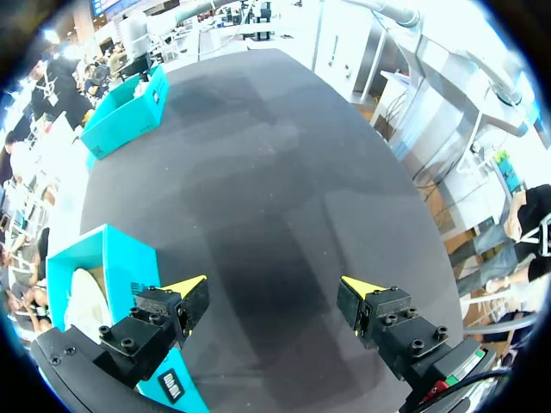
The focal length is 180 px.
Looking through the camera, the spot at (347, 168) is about 39.4 centimetres away.
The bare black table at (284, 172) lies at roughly 38.4 centimetres from the camera.
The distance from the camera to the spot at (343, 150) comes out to 41.8 centimetres.
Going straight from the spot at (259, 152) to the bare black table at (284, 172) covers 8.0 centimetres.
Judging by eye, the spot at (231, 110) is 48.2 centimetres from the camera.
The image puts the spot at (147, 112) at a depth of 39.8 centimetres.
